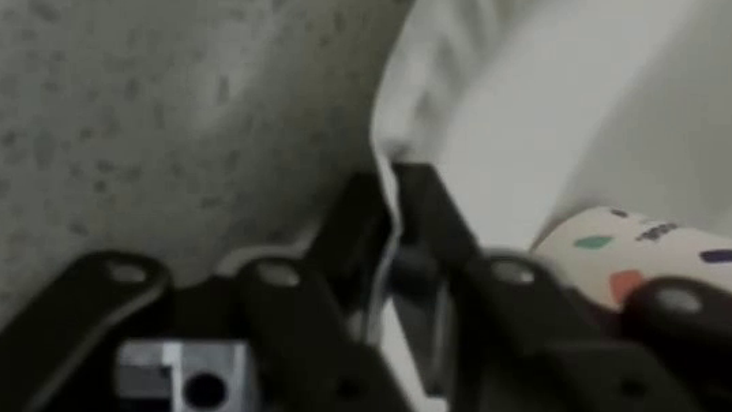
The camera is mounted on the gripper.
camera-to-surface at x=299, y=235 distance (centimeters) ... 16.3
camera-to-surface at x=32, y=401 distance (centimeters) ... 9.5
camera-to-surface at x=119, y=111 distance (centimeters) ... 12.5
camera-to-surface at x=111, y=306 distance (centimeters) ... 11.2
